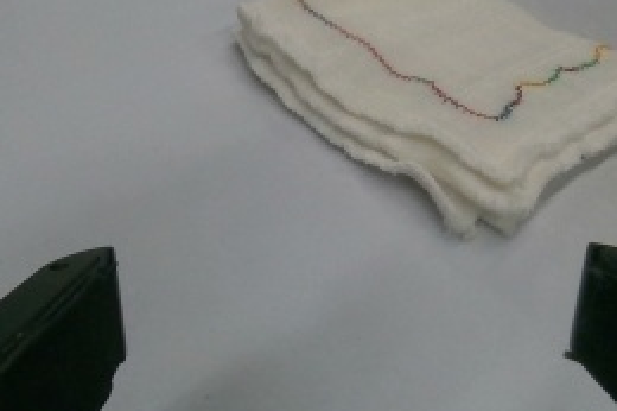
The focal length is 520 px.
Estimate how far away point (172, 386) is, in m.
0.14
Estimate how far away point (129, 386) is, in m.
0.14
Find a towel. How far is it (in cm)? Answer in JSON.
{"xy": [471, 100], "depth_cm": 20.6}
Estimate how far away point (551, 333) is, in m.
0.17
